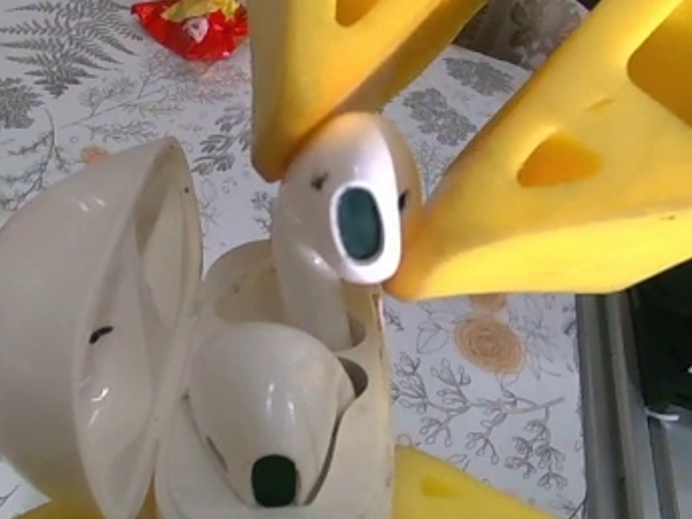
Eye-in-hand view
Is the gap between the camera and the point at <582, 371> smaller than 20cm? no
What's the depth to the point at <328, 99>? 6.8cm
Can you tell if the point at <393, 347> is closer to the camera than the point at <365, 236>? no
